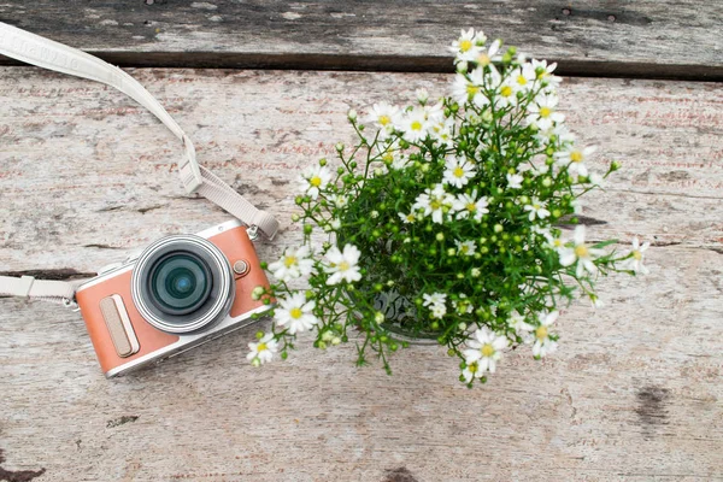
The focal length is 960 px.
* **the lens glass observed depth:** 23.2 inches.
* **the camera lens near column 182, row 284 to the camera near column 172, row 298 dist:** 0.5 inches.
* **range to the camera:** 22.8 inches.
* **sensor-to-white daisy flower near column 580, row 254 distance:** 17.5 inches.
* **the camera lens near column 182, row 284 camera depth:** 23.2 inches.
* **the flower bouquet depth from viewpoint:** 18.8 inches.
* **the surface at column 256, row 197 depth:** 25.1 inches.
